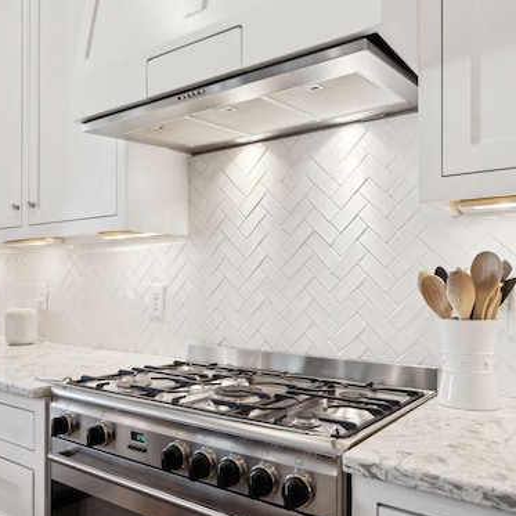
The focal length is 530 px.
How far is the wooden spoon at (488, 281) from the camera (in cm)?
118.8
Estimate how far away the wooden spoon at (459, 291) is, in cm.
117.5
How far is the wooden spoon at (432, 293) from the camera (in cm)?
124.7
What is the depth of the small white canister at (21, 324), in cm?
237.1
